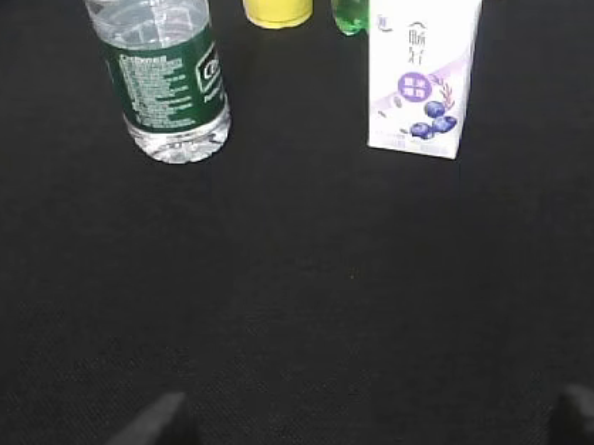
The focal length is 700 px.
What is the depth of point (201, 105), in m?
0.35
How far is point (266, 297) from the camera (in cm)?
31.3
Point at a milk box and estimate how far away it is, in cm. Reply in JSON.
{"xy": [424, 68], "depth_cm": 32.4}
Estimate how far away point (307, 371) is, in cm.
29.0
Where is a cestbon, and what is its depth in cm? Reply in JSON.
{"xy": [157, 68], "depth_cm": 32.5}
